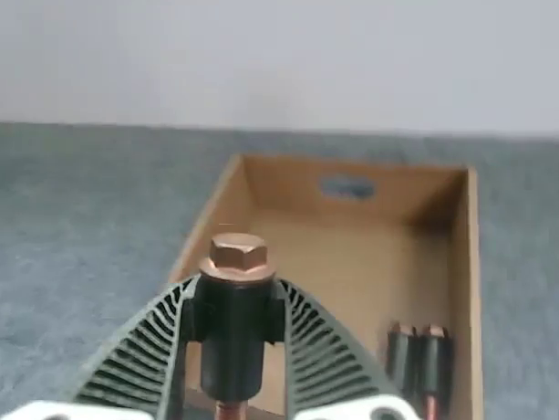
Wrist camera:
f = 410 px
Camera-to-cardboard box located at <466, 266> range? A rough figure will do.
26 cm
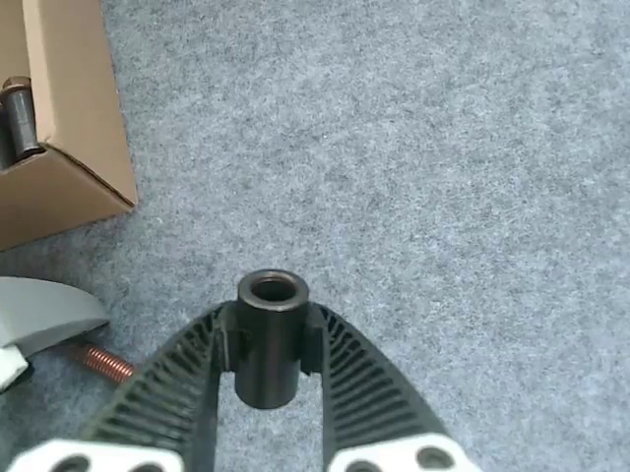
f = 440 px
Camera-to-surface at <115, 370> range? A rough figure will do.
18 cm
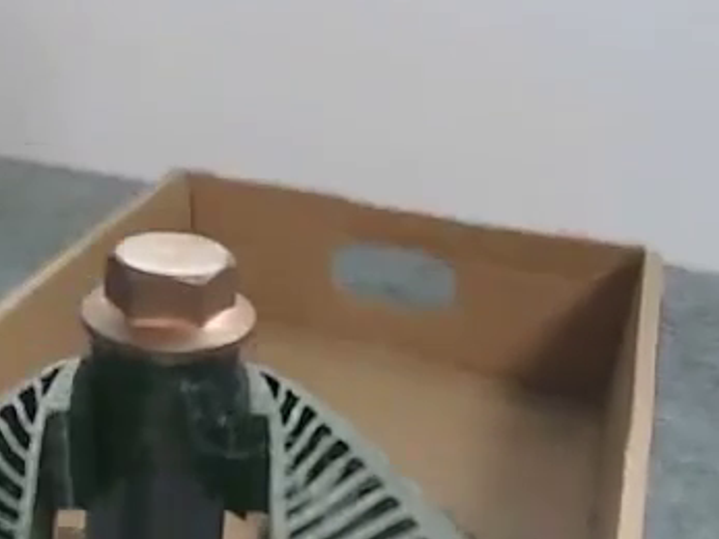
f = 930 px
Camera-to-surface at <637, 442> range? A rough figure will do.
25 cm
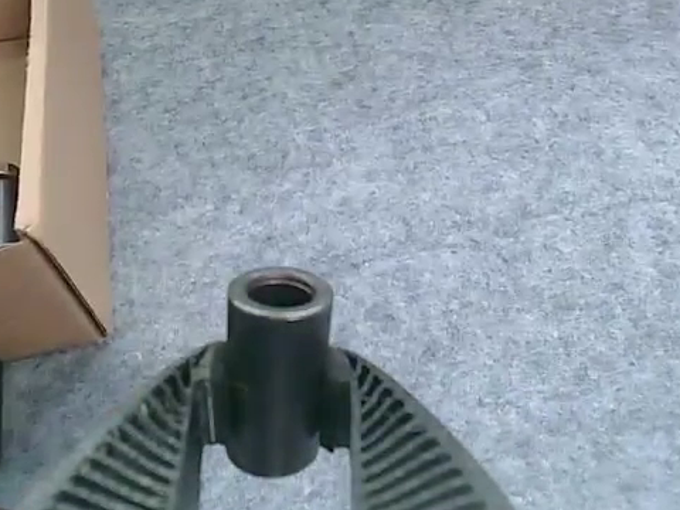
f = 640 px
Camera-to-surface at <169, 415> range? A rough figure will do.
10 cm
